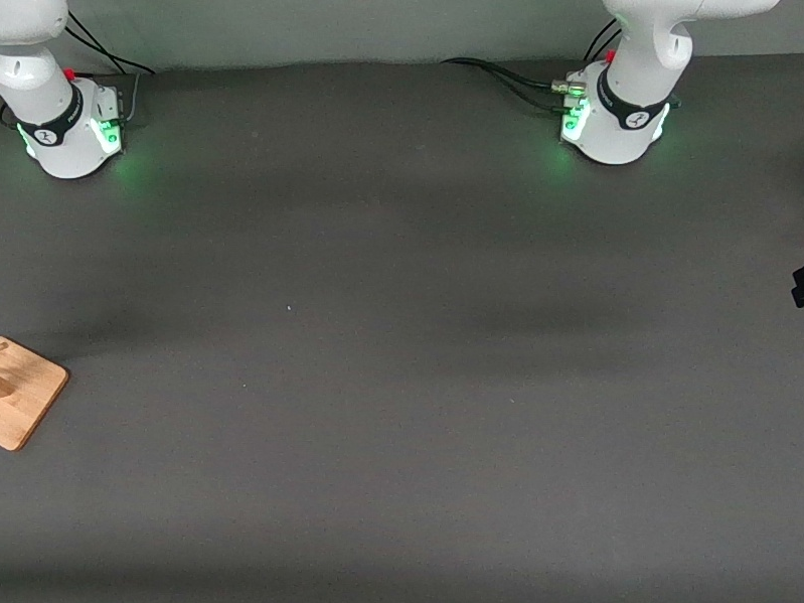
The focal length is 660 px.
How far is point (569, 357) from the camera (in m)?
1.10
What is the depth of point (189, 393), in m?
1.11
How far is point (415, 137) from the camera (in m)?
1.25
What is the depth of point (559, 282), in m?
1.15
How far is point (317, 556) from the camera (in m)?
1.00
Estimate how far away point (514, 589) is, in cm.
97.4
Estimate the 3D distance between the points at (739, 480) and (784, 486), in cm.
6.6
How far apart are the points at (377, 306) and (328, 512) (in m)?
0.36
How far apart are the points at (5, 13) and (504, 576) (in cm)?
108.7
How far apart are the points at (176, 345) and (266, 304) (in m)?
0.17
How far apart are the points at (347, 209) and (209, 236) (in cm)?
25.9
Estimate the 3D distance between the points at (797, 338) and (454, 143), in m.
0.68
